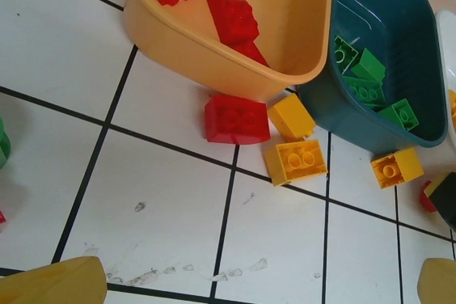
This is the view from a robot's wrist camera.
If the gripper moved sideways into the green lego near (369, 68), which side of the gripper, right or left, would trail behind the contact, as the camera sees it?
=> Left
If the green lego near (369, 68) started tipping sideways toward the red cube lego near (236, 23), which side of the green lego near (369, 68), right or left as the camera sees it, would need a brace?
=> Left
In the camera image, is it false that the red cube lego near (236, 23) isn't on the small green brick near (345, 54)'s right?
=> No
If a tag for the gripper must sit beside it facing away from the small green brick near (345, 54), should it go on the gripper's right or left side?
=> Left
